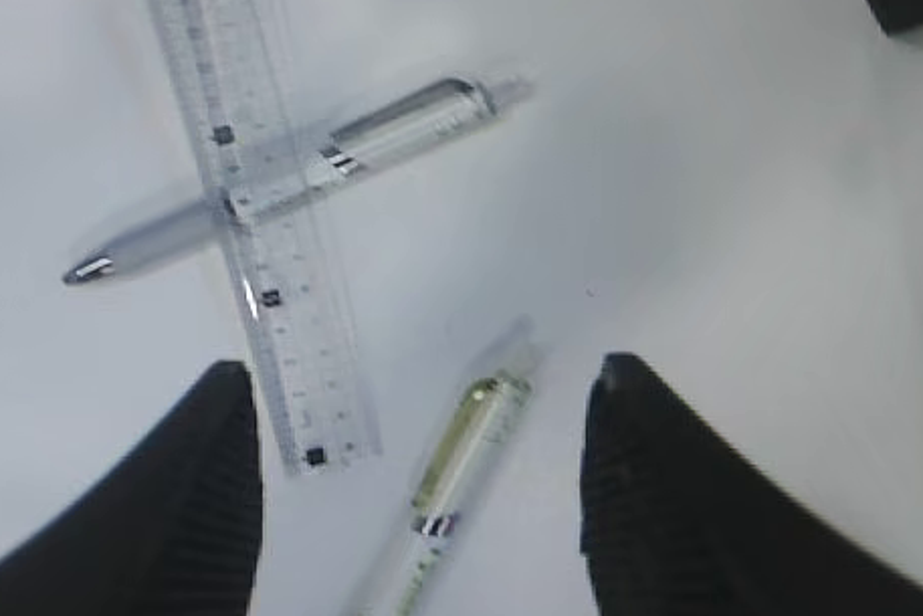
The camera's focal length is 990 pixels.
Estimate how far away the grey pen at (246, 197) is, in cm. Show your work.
Actual size ≈ 14.9 cm
Edges: (62, 278), (518, 78)
Size in pixels = √((518 - 62)² + (278 - 78)²) = 498 px
Distance from the camera = focal length × actual size / size in pixels = 990 × 14.9 / 498 = 29.6 cm
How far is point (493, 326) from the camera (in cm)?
30.3
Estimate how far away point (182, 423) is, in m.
0.099
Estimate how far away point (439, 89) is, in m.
0.299
